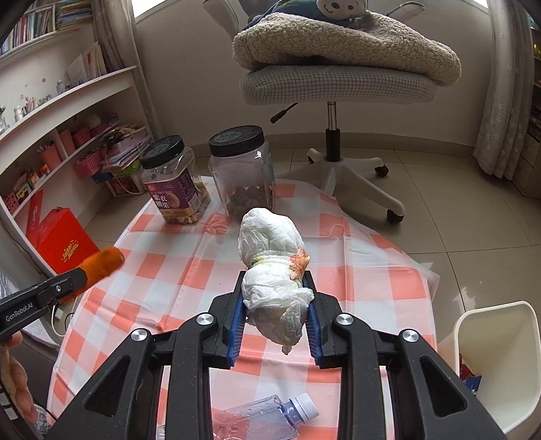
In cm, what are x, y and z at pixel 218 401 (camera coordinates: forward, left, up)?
(19.1, 6.4, -21.6)

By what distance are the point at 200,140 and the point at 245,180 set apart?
3.620 feet

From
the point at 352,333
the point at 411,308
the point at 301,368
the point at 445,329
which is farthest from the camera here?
the point at 445,329

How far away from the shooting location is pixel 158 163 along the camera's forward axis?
345mm

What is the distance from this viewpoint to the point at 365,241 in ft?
1.111

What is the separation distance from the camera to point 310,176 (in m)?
0.773

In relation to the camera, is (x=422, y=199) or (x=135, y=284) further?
(x=422, y=199)

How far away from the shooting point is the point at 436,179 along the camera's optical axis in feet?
2.763

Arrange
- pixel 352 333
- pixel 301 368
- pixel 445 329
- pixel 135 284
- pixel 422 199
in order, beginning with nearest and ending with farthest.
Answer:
1. pixel 352 333
2. pixel 301 368
3. pixel 135 284
4. pixel 445 329
5. pixel 422 199

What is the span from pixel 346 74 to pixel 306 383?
1.601 feet

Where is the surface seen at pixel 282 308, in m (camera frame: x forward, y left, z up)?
(0.088, -0.005, -0.037)

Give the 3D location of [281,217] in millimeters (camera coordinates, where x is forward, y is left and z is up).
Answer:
(126, -7, 1)

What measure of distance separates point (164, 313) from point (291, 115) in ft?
3.717

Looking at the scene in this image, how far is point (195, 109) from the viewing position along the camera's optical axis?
114.2cm

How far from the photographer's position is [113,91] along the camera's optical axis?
0.803m

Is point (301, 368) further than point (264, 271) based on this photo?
Yes

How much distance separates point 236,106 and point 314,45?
2.950ft

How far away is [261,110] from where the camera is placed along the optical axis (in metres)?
1.119

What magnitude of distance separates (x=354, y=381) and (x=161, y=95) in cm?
149.0

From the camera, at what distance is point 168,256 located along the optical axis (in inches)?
15.08

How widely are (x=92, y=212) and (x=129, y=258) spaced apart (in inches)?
45.58

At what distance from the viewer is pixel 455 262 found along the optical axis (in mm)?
522

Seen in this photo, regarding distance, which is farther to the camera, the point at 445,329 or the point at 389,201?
the point at 389,201
